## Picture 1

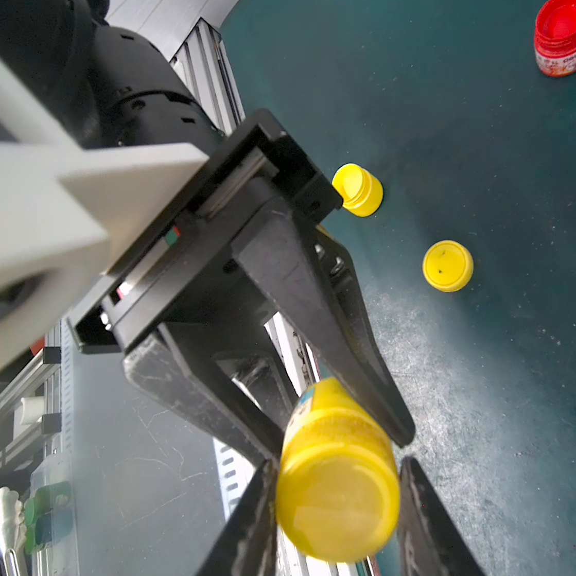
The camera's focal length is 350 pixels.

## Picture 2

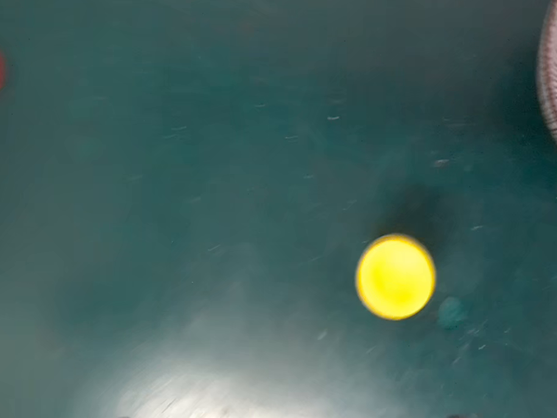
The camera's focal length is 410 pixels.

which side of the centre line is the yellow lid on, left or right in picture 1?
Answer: right
